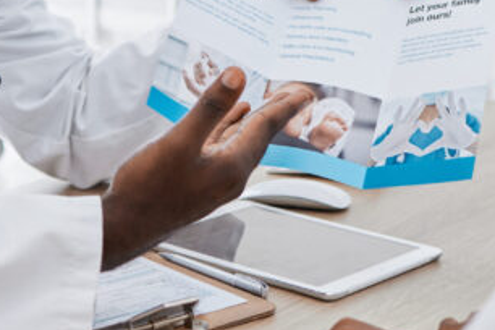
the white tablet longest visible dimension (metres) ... 0.23
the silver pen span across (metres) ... 0.01
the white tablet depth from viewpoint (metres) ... 1.67
